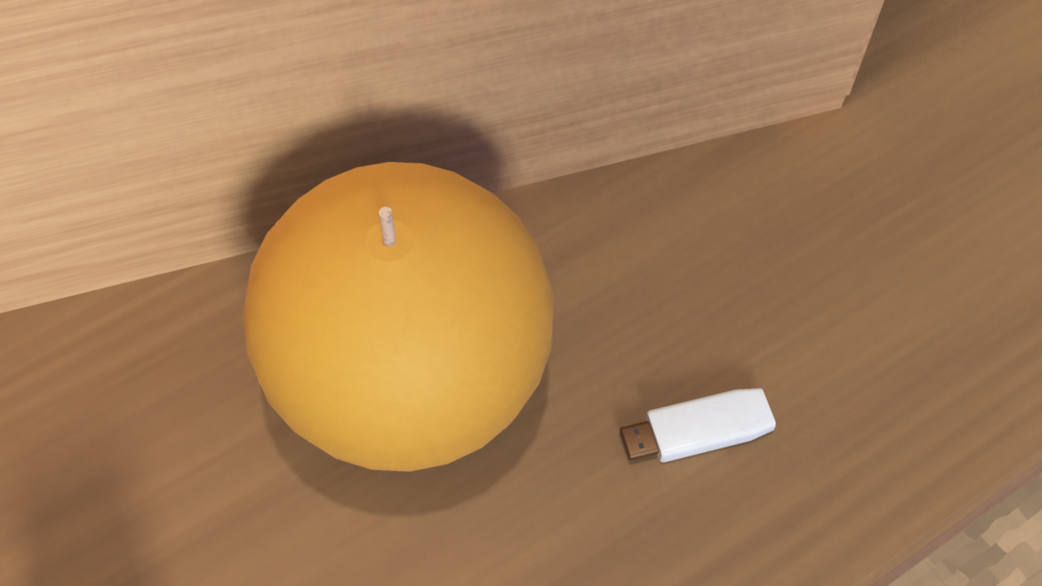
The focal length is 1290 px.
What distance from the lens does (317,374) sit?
0.827ft

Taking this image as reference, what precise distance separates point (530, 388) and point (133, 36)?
106mm

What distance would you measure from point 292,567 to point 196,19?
11.9 centimetres

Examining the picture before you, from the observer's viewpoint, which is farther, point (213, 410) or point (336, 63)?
point (213, 410)

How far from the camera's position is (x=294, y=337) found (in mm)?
253

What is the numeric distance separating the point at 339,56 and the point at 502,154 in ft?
0.200

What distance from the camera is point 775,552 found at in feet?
0.940

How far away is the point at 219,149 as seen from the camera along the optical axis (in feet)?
0.940

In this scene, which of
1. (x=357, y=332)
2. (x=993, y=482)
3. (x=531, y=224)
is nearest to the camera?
(x=357, y=332)

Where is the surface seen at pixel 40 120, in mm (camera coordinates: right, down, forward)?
(-98, -35, 262)

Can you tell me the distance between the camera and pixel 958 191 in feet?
1.102

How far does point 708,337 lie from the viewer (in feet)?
1.029

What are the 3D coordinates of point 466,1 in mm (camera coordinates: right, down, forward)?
(-11, -61, 269)

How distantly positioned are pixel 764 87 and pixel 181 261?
0.503ft

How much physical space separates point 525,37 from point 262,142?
63mm

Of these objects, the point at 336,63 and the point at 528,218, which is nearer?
the point at 336,63

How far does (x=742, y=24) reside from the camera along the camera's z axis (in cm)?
30.5

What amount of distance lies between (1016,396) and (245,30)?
19.6 cm

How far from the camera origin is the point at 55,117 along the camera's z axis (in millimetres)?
263

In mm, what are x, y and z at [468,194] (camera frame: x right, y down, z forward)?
(-11, -20, 266)

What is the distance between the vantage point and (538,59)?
0.293m

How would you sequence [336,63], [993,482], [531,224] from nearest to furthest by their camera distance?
[336,63], [993,482], [531,224]
